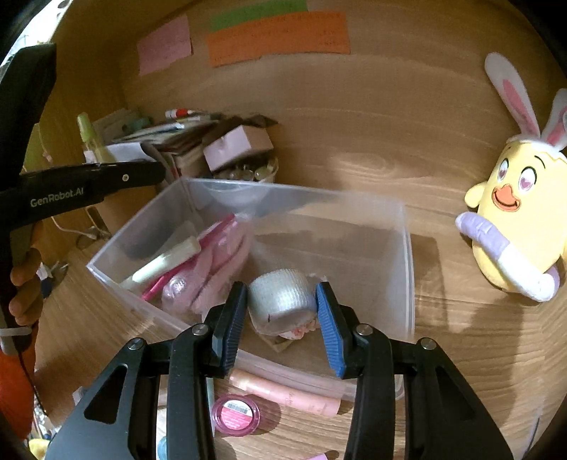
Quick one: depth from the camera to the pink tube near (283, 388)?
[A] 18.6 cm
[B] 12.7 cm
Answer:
[B]
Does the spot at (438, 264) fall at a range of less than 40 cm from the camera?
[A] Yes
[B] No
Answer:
[A]
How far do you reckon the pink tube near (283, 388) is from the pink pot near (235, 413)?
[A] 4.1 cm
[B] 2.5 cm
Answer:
[A]
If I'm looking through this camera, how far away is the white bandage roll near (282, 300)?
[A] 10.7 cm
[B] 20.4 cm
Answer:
[A]
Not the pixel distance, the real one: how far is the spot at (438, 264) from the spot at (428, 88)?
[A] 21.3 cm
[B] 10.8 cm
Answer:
[A]
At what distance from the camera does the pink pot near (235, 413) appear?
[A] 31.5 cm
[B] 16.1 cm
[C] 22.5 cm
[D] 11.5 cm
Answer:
[D]
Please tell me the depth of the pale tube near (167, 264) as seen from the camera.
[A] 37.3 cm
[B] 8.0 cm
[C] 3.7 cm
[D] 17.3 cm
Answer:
[D]
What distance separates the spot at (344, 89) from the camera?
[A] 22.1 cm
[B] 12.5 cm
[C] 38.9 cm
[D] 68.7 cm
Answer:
[A]
